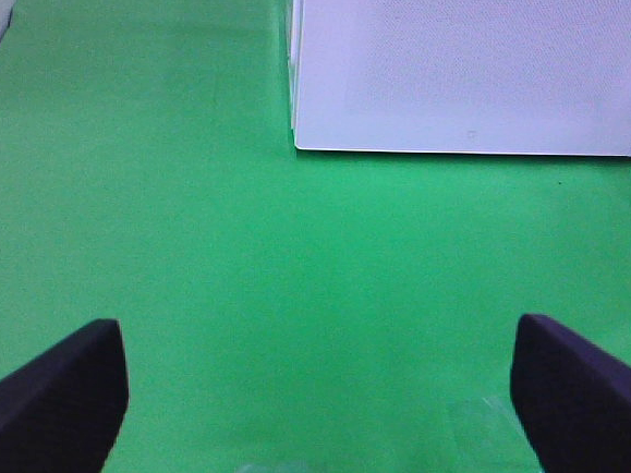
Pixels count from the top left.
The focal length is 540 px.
Of the spot at pixel (508,87) and the spot at pixel (172,58), the more remote from the camera is the spot at pixel (172,58).
Taking depth into account, the spot at pixel (172,58) and the spot at pixel (93,288) are 319 millimeters apart.
As far as I can tell, the spot at pixel (488,129) is 499 millimeters from the camera.
The depth of the spot at pixel (614,365) is 96 millimeters.
In the comparison between the spot at pixel (194,446) and the spot at pixel (344,266), the closer to the camera is the spot at pixel (194,446).
The range from the camera to the spot at pixel (93,288) is 411 millimeters.
